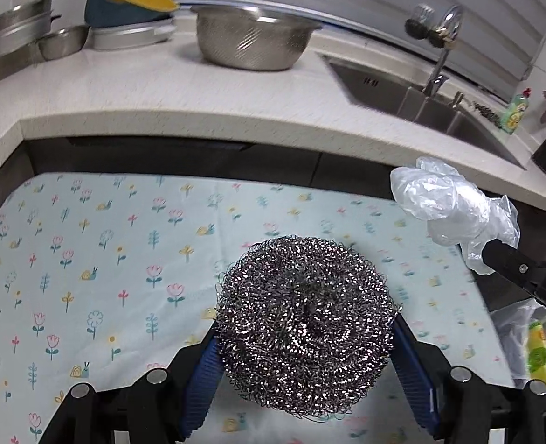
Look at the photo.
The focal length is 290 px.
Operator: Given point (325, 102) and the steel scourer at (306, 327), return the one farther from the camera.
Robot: point (325, 102)
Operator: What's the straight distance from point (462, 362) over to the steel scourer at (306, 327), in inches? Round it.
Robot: 10 in
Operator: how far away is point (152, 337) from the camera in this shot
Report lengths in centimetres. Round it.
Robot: 22 cm
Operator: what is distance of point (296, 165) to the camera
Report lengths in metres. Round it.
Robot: 0.44 m
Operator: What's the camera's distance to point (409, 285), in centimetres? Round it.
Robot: 30 cm
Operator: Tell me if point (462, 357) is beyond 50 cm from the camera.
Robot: no
